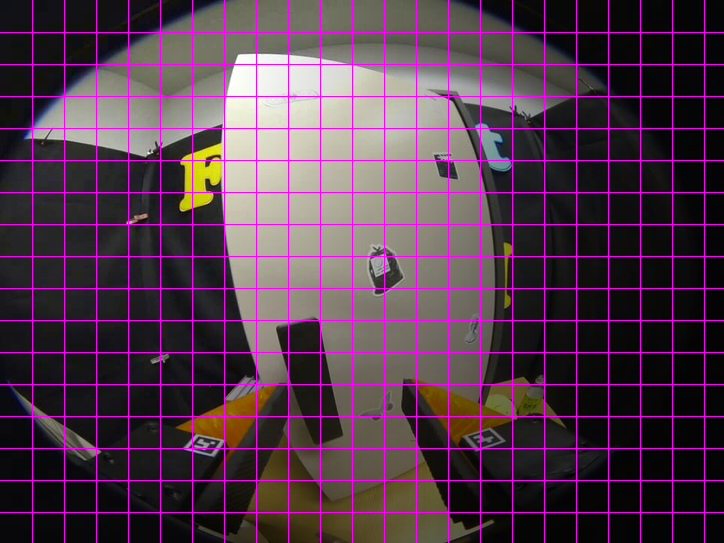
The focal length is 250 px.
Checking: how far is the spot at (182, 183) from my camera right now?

0.791 m, roughly.

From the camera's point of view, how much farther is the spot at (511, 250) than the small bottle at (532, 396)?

Just about 0.411 m.

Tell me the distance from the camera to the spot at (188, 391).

The spot at (188, 391) sits about 0.773 m away.

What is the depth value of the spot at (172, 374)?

It's roughly 0.754 m from the lens.

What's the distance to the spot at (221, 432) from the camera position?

Estimated at 0.070 m.

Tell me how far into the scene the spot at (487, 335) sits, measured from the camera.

Depth: 0.355 m.

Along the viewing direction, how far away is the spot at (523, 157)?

I'd estimate 0.836 m.

